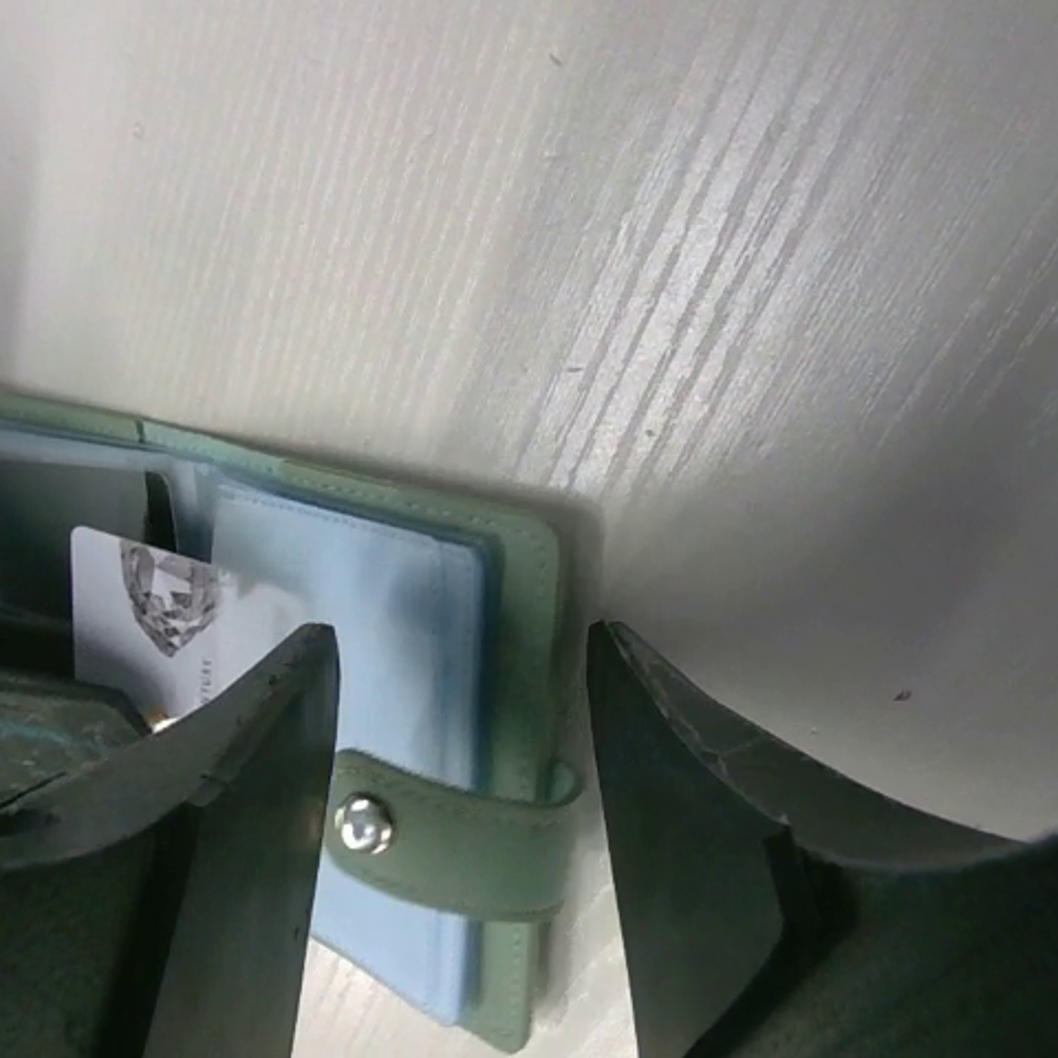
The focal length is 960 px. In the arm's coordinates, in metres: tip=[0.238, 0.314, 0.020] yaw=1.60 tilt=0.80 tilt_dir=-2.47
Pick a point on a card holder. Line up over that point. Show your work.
Card holder: pixel (472, 860)
Going straight down, the gripper lands at: (476, 630)
Offset right in the image ~ 0.005 m
Offset up in the image ~ -0.037 m
Image right, in the arm's axes = (cos(yaw), sin(yaw)) = (cos(1.60), sin(1.60)) = (-0.029, 1.000)
Image up, in the arm's axes = (-sin(yaw), cos(yaw)) = (-1.000, -0.029)
Move = offset right * image right + offset up * image up = 0.005 * (-0.029, 1.000) + (-0.037) * (-1.000, -0.029) = (0.037, 0.006) m
Target = tip + move = (0.238, 0.314) + (0.037, 0.006) = (0.275, 0.320) m
Distance to move = sqrt(0.037**2 + 0.006**2) = 0.037 m
Lined up before moving (within 0.02 m)? 0.037 >= 0.02, so no
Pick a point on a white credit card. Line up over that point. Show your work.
White credit card: pixel (181, 627)
Going straight down, the gripper lands at: (476, 630)
Offset right in the image ~ -0.063 m
Offset up in the image ~ -0.011 m
Image right, in the arm's axes = (cos(yaw), sin(yaw)) = (cos(1.60), sin(1.60)) = (-0.029, 1.000)
Image up, in the arm's axes = (-sin(yaw), cos(yaw)) = (-1.000, -0.029)
Move = offset right * image right + offset up * image up = -0.063 * (-0.029, 1.000) + (-0.011) * (-1.000, -0.029) = (0.013, -0.063) m
Target = tip + move = (0.238, 0.314) + (0.013, -0.063) = (0.251, 0.251) m
Distance to move = sqrt(0.013**2 + (-0.063)**2) = 0.064 m
Lined up before moving (within 0.02 m)? 0.064 >= 0.02, so no
